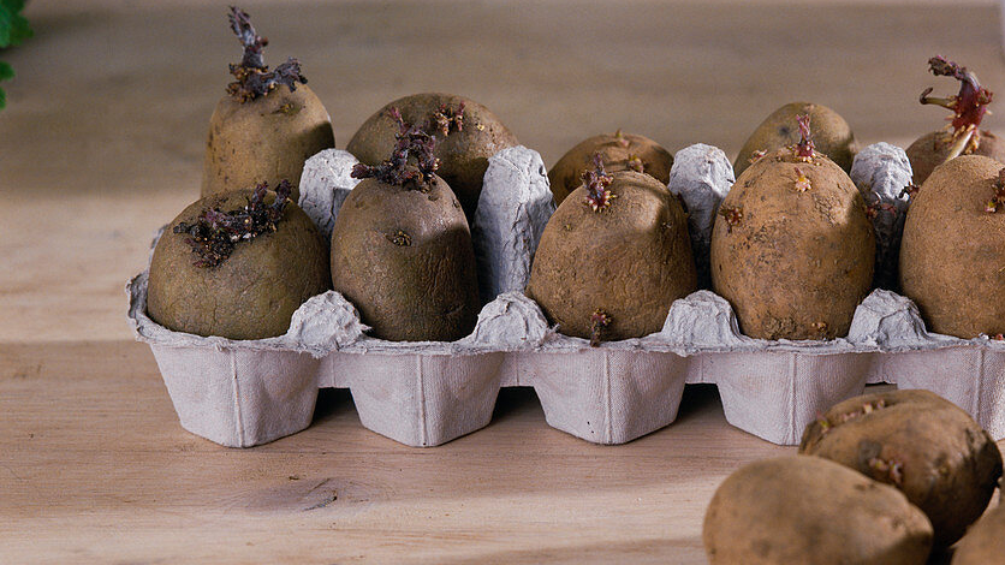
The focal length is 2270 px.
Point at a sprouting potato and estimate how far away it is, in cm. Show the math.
Pixel: (405, 248)
Edges: (394, 116), (421, 340)
Apparent size = sqrt((421 - 394)^2 + (340 - 116)^2) = 226 px
True size ≈ 6.1 cm
Distance = focal length * true size / apparent size = 2270 * 6.1 / 226 = 61.3 cm
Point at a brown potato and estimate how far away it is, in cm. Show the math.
Pixel: (810, 545)
Edges: (702, 536), (927, 554)
Apparent size = sqrt((927 - 702)^2 + (554 - 536)^2) = 226 px
True size ≈ 5.3 cm
Distance = focal length * true size / apparent size = 2270 * 5.3 / 226 = 53.2 cm
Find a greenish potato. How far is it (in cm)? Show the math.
Pixel: (237, 275)
Edges: (147, 295), (327, 255)
Apparent size = sqrt((327 - 147)^2 + (295 - 255)^2) = 184 px
True size ≈ 4.9 cm
Distance = focal length * true size / apparent size = 2270 * 4.9 / 184 = 60.5 cm
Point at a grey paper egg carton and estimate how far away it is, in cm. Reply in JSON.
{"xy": [583, 368], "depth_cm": 61.6}
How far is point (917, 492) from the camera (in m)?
0.548
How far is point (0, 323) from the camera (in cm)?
69.6
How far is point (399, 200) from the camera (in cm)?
61.0
